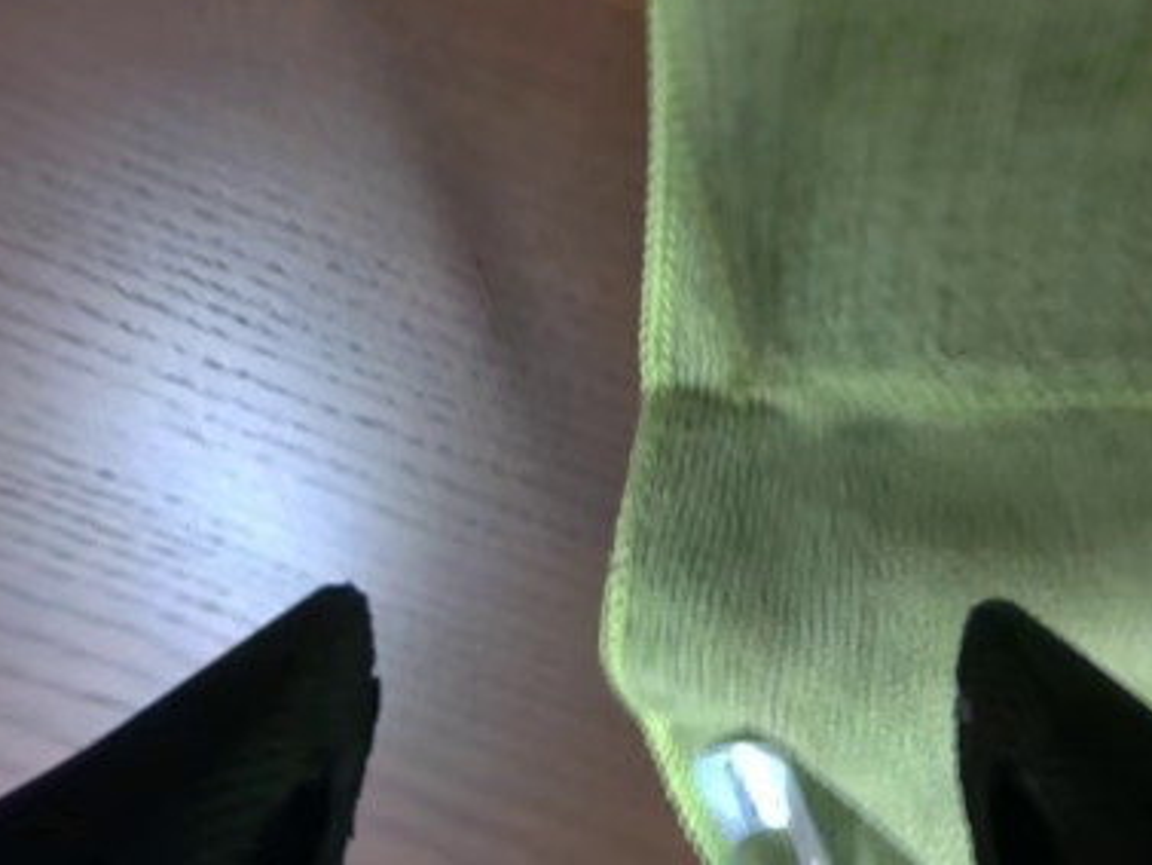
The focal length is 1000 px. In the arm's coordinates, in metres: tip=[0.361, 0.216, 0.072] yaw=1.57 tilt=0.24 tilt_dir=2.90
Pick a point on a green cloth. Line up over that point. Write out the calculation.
Green cloth: pixel (1150, 224)
Going straight down, the gripper lands at: (640, 442)
Gap right in the image ≈ 0.080 m
Gap up in the image ≈ 0.036 m
Image right, in the arm's axes = (cos(yaw), sin(yaw)) = (cos(1.57), sin(1.57)) = (0.001, 1.000)
Image up, in the arm's axes = (-sin(yaw), cos(yaw)) = (-1.000, 0.001)
Move = gap right × image right + gap up × image up = 0.080 × (0.001, 1.000) + 0.036 × (-1.000, 0.001) = (-0.036, 0.080) m
Target = tip + move = (0.361, 0.216) + (-0.036, 0.080) = (0.325, 0.296) m
Length of the move = √((-0.036)² + 0.080²) = 0.088 m
Lined up before the move (within 0.02 m)? 0.088 ≥ 0.02, so no
